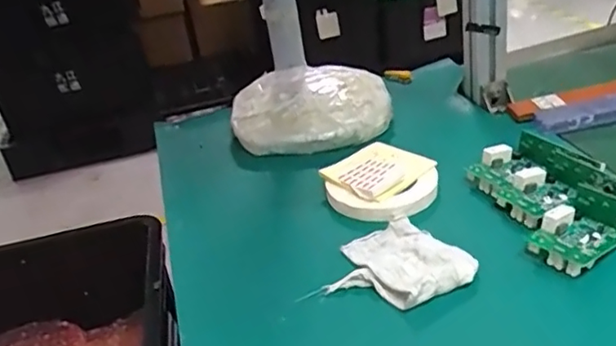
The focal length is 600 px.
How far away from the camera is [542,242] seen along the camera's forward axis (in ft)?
1.621

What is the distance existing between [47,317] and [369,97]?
0.568m

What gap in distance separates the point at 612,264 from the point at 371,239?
20.4 centimetres

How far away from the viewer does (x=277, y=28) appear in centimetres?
74.2

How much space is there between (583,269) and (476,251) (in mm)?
89

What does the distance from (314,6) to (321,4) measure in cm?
2.4

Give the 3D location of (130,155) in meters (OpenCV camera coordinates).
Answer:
(-0.679, -0.067, 2.340)

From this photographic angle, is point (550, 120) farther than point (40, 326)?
No

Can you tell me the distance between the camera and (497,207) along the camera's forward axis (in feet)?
1.867

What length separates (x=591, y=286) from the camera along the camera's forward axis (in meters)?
0.462

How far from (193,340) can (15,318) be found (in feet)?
1.791

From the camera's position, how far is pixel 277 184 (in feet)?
2.214

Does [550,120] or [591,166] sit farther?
[550,120]

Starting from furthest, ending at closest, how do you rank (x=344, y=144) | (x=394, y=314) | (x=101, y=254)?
(x=101, y=254), (x=344, y=144), (x=394, y=314)

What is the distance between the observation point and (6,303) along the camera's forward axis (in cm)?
87.7

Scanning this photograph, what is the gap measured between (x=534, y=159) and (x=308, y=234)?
0.247 m

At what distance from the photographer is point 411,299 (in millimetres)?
464

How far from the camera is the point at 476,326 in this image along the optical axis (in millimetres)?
445

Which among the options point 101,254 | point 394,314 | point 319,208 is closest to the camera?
point 394,314

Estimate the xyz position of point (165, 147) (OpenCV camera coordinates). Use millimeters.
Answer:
(-177, -32, 755)

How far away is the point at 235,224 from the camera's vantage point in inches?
24.09

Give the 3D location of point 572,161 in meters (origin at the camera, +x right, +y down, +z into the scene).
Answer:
(0.258, -0.012, 0.572)

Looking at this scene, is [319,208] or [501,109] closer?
[319,208]
